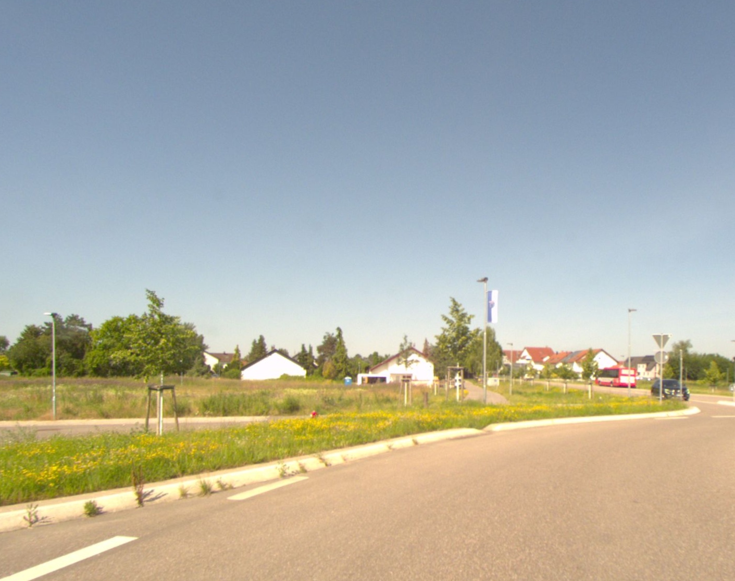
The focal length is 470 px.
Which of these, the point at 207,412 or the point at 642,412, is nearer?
the point at 642,412

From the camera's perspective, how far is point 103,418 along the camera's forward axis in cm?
2465

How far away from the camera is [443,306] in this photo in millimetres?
18559

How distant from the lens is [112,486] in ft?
21.4

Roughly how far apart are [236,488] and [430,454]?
450 centimetres

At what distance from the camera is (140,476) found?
6827 mm

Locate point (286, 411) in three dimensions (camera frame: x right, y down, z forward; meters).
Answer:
(-3.97, 6.30, 24.98)

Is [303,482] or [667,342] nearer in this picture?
[303,482]

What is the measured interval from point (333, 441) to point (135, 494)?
14.1 feet

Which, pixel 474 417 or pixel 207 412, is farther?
pixel 207 412

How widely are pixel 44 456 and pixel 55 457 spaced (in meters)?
1.42

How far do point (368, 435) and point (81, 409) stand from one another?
2021 centimetres

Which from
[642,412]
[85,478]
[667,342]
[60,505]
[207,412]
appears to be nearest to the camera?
[60,505]

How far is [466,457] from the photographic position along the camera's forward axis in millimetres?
9133

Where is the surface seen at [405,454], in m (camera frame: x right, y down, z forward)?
(0.87, 3.54, 9.89)

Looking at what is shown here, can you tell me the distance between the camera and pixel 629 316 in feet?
104

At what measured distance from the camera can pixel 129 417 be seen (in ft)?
81.3

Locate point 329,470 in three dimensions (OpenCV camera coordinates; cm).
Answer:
(-63, 317, 821)

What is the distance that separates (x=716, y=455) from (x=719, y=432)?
4.74 metres

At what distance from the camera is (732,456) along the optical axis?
26.9 feet

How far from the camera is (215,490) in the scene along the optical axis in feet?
22.0

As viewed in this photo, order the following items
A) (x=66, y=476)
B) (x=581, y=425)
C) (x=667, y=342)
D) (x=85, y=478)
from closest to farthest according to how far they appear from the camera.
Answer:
1. (x=85, y=478)
2. (x=66, y=476)
3. (x=581, y=425)
4. (x=667, y=342)

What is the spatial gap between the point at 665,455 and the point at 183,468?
895 centimetres
